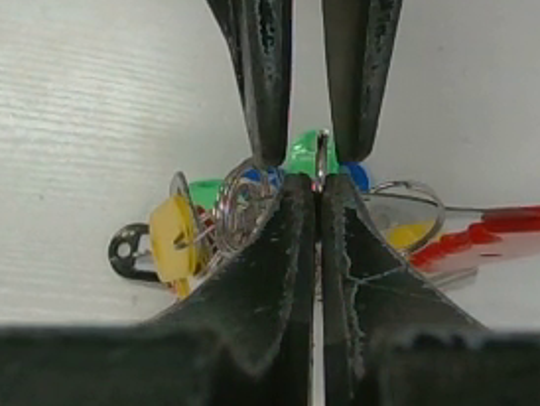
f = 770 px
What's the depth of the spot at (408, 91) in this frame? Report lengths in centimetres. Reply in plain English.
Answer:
Close to 33.7 cm.
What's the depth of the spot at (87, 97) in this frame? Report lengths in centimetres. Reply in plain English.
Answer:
Close to 32.3 cm.
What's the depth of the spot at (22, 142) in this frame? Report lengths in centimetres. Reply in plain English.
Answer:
Close to 31.8 cm.
